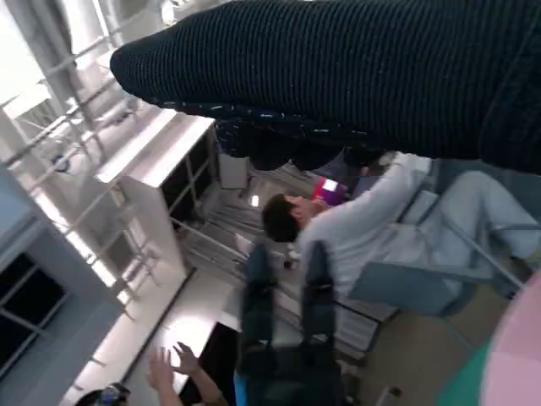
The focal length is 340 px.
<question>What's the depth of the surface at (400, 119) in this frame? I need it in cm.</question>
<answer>It's 6.8 centimeters away.</answer>
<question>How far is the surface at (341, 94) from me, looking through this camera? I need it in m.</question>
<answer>Depth: 0.070 meters.</answer>
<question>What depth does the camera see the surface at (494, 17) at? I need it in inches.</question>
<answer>About 2.2 inches from the camera.</answer>
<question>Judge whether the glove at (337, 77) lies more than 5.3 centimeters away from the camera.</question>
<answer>Yes</answer>
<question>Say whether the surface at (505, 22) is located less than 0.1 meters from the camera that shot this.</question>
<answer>Yes</answer>
